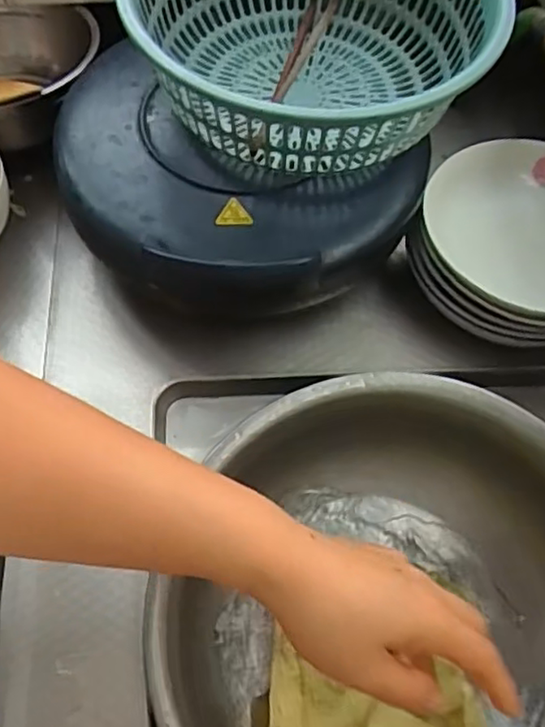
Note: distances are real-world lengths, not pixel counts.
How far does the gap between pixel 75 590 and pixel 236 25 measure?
0.500 metres

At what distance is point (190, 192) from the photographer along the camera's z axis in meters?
0.510

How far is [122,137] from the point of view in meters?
0.537

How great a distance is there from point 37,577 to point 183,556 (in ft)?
0.785

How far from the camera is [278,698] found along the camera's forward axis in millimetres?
480

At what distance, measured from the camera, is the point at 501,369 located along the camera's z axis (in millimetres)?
585

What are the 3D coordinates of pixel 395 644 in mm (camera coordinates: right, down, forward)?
(56, 131, 296)

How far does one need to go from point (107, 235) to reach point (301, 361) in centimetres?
19.3

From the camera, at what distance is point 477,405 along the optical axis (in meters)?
0.507

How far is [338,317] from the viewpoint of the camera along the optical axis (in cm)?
58.6

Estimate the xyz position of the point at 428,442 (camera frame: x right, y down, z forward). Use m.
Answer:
(0.123, 0.065, 0.522)

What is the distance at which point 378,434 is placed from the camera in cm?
52.6

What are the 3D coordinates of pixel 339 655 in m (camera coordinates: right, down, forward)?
(0.029, 0.132, 0.287)

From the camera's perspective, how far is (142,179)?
515mm

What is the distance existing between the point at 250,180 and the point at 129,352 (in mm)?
180

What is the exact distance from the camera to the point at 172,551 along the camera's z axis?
283 millimetres

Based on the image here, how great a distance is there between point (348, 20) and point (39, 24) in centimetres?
32.1

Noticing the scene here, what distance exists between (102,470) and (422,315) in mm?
404

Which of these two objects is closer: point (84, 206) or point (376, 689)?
point (376, 689)
